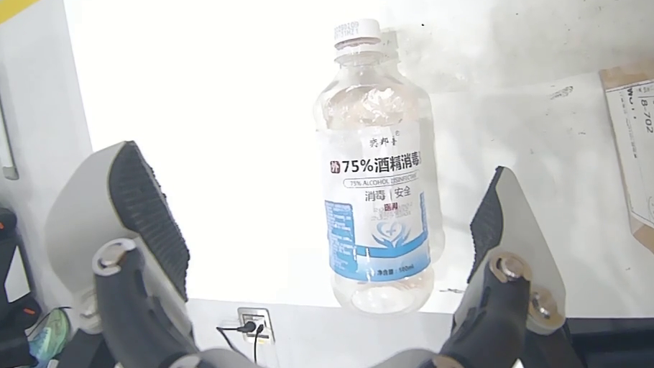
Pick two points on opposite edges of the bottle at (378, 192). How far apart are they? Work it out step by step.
True size ≈ 17.3 cm
Opposite edges: (365, 20), (388, 313)
Size in pixels = √((388 - 365)² + (313 - 20)²) = 294 px
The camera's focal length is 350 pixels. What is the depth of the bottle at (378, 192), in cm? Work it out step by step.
Distance from the camera = focal length × true size / size in pixels = 350 × 17.3 / 294 = 20.6 cm
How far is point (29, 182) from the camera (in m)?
1.387
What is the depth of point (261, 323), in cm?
108.8
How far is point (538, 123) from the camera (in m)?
0.211
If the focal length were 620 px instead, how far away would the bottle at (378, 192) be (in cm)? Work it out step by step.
Distance from the camera = focal length × true size / size in pixels = 620 × 17.3 / 294 = 36.5 cm
